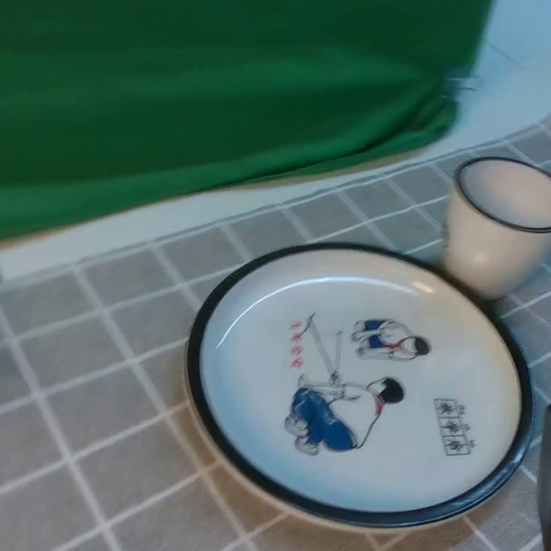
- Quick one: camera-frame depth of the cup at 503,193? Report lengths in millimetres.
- about 460 millimetres
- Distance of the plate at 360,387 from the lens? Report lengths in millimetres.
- about 388 millimetres
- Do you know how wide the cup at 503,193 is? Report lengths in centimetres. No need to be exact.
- about 7 centimetres
